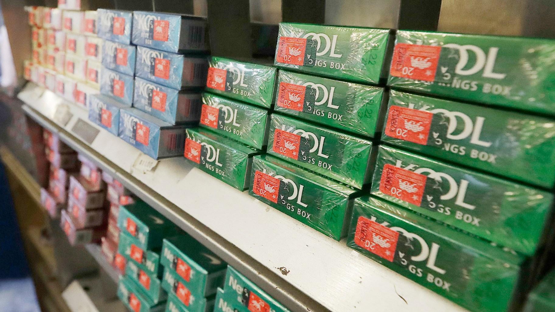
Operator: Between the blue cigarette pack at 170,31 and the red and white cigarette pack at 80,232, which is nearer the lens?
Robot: the blue cigarette pack
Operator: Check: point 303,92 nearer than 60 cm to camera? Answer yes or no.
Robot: yes
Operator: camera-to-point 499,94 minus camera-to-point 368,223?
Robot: about -3.7 cm
